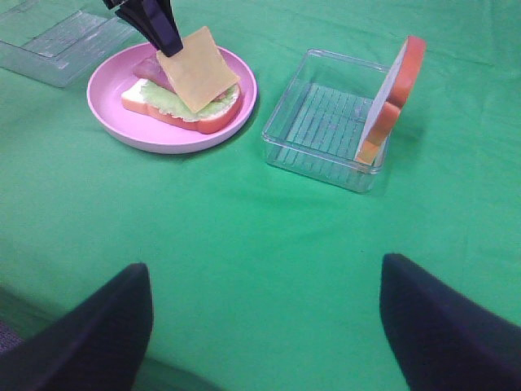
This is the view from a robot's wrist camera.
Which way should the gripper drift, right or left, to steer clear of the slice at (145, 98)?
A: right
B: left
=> A
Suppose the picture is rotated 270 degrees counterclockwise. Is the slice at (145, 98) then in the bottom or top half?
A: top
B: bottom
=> A
